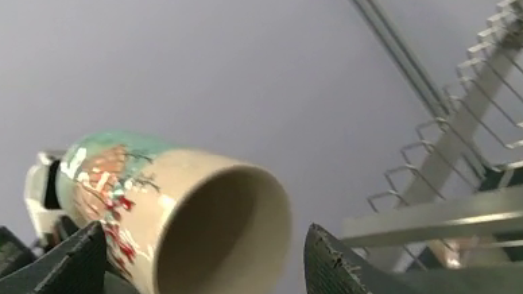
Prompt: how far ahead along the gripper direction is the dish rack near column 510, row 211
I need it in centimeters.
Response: 4.7 centimeters

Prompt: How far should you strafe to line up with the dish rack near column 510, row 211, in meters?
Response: Right 0.126 meters

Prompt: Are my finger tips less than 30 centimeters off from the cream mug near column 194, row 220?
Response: Yes

